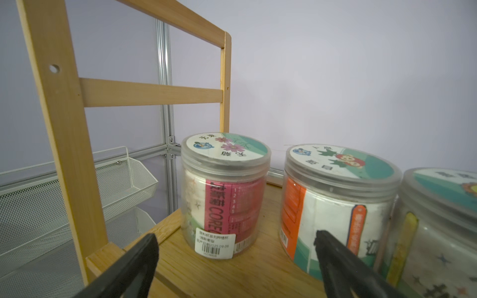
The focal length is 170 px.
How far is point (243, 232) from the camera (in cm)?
14.4
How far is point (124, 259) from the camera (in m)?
0.073
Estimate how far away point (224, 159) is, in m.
0.123
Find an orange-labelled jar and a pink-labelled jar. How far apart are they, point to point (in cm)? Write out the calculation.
Orange-labelled jar: pixel (336, 206), depth ≈ 11.4 cm
Pink-labelled jar: pixel (224, 196), depth ≈ 12.9 cm
Difference in the image plane ≈ 7.7 cm
Depth difference = 12.9 - 11.4 = 1.5 cm
Total distance = √(difference in the image plane² + depth difference²) = √(7.7² + 1.5²) = 7.8 cm
